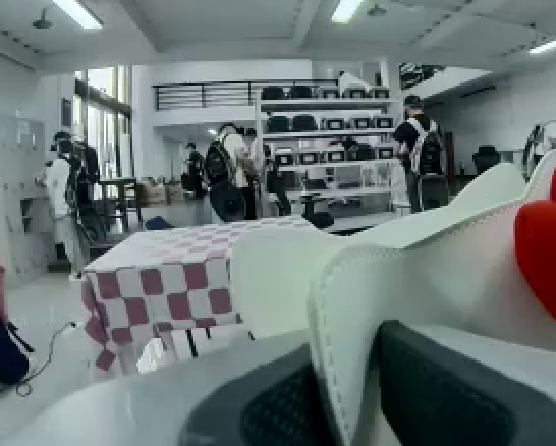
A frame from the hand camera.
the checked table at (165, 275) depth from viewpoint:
1.00 m.
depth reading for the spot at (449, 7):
2.82 m.
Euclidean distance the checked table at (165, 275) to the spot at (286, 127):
3.26 m.
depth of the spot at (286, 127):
3.91 m.
